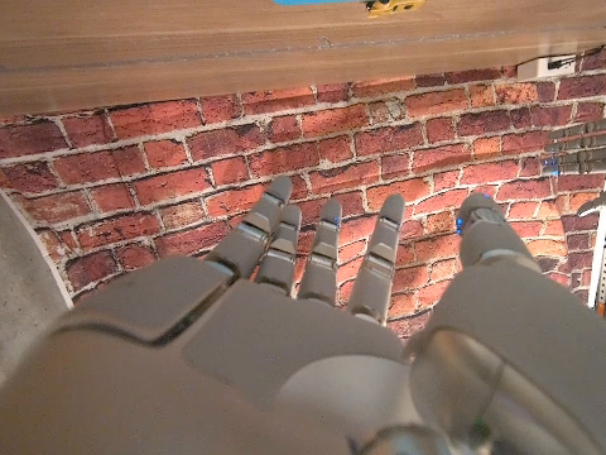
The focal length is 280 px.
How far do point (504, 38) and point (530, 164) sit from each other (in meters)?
0.434

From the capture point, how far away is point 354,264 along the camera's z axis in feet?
2.676

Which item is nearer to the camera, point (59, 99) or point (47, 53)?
point (47, 53)

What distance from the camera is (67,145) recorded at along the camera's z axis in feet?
2.300

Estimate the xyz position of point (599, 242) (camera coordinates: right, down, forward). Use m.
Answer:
(1.076, 0.048, 0.882)

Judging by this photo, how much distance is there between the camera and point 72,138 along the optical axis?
2.298 ft

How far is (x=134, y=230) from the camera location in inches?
29.62

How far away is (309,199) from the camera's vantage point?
2.474ft

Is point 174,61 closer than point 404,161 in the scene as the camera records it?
Yes

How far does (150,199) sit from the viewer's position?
2.426 feet

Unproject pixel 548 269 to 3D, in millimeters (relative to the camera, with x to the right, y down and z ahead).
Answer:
(878, 139, 889)

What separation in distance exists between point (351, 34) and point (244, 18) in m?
0.167

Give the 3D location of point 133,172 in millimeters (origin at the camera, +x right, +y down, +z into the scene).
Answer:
(-391, -118, 724)

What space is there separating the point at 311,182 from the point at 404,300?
426 mm

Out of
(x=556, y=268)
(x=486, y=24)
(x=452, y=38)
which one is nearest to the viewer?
(x=486, y=24)

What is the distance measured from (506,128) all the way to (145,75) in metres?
0.890

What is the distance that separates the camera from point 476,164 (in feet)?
2.480

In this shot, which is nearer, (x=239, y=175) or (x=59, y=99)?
(x=59, y=99)

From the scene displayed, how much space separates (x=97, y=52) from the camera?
38.9cm

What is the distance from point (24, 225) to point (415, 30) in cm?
77.2

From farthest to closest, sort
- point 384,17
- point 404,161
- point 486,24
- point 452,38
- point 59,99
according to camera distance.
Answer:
point 404,161
point 59,99
point 452,38
point 486,24
point 384,17

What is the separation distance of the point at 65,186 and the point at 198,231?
11.33 inches

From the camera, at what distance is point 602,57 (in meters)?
0.757
